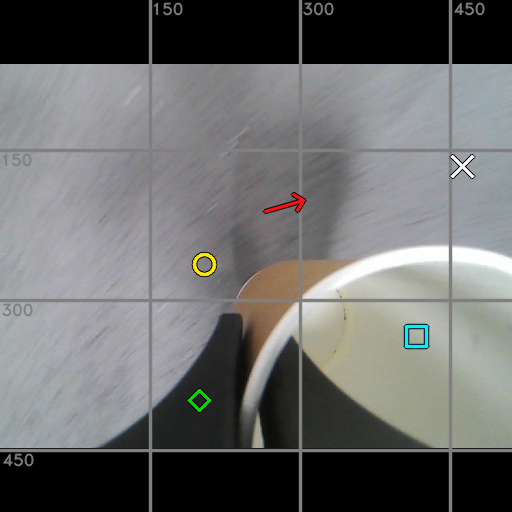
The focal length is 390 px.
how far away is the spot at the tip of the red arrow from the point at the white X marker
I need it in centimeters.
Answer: 10.8 cm
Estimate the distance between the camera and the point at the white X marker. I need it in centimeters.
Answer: 26.3 cm
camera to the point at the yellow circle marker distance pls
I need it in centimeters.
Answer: 25.1 cm
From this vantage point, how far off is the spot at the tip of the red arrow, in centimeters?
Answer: 25.7 cm
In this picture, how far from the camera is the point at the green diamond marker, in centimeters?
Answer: 7.2 cm
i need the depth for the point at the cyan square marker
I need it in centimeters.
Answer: 14.4 cm
